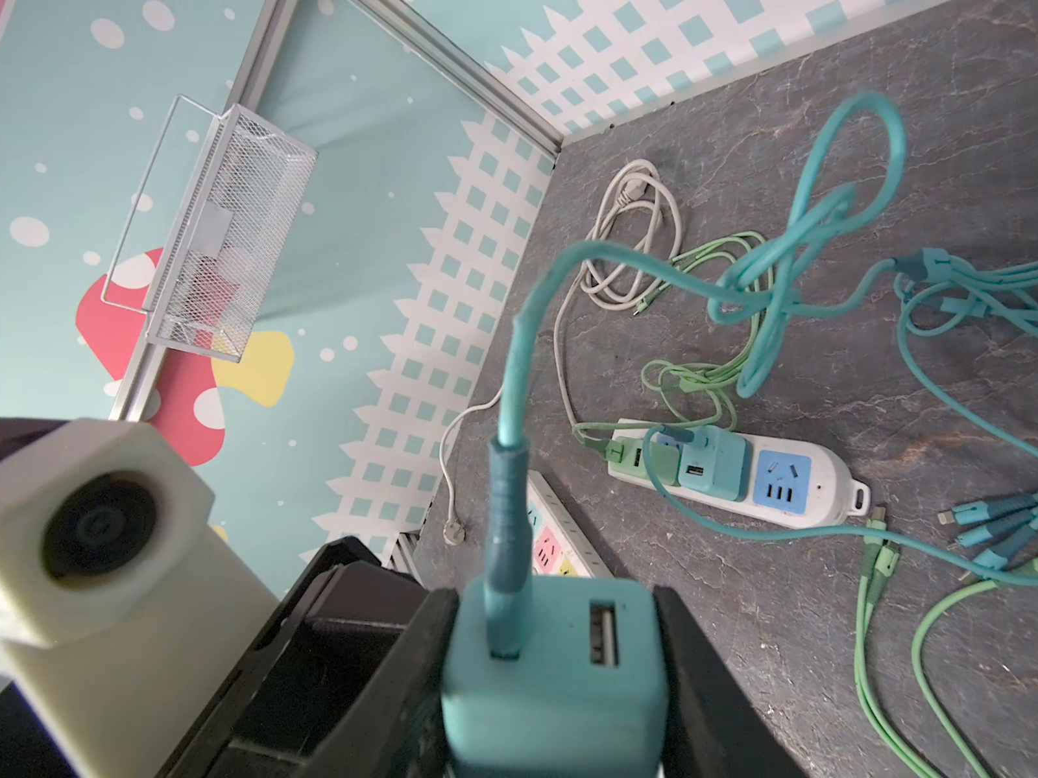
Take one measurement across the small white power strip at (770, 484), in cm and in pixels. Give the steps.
Physical size: about 5.1 cm
Edge pixels: (762, 520), (782, 439)
Size in the image = sqrt((782 - 762)^2 + (520 - 439)^2) = 83 px
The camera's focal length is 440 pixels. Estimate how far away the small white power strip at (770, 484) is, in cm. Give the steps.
Depth = focal length * physical size / size in the image = 440 * 5.1 / 83 = 27.0 cm
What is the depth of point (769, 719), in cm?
27.4
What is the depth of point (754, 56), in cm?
47.7
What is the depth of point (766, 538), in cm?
30.2
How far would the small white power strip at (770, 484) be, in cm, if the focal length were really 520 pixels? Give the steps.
Depth = focal length * physical size / size in the image = 520 * 5.1 / 83 = 32.0 cm
